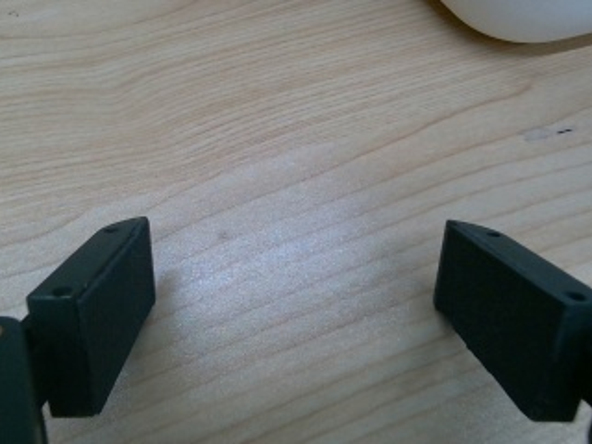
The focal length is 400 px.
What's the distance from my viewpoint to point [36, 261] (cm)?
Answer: 10.8 cm
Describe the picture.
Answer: Two black gripper fingers are held open over a light wood-grain surface, with part of a smooth white object at the top right.
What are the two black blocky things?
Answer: They are the fingers of the gripper.
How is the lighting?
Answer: The light is soft and fairly even, with a pale sheen near the middle of the surface.
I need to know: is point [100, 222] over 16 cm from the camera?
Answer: nope
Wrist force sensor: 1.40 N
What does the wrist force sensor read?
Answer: The wrist force sensor reads 1.40 N.
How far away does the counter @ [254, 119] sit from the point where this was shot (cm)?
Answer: 13.8 cm
